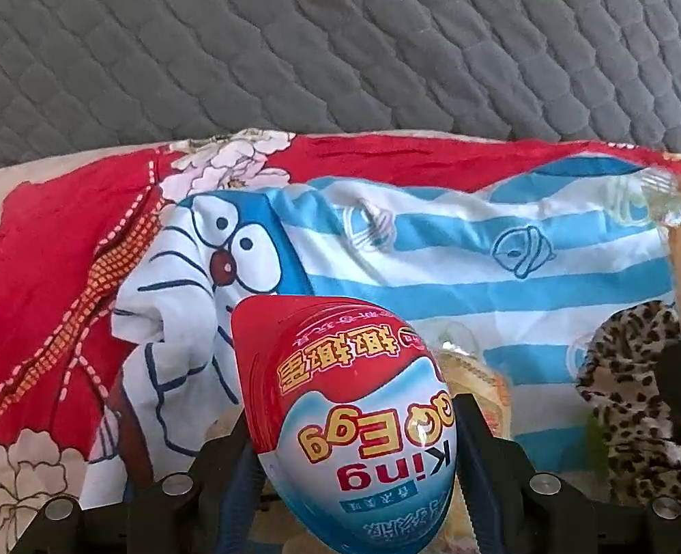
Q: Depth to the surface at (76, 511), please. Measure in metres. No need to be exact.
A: 0.06 m
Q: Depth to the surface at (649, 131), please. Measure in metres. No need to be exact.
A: 0.41 m
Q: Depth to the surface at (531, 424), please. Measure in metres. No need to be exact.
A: 0.16 m
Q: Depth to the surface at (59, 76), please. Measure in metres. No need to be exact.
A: 0.35 m
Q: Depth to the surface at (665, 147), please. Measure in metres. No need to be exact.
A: 0.42 m
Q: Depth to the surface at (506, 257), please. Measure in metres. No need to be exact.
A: 0.21 m
